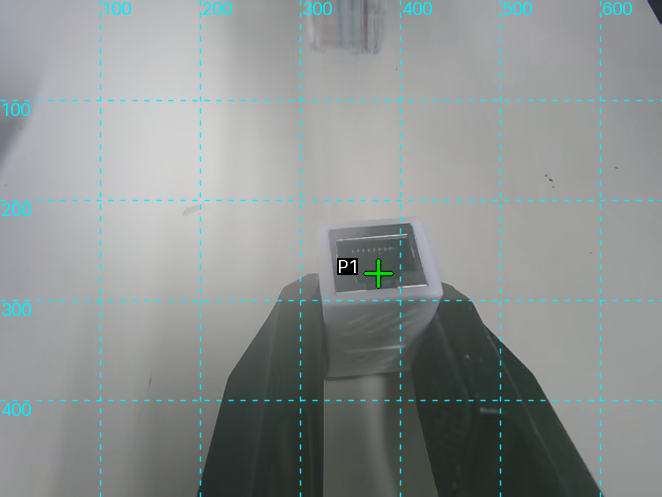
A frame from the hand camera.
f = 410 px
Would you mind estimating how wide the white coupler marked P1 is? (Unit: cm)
2.1 centimetres

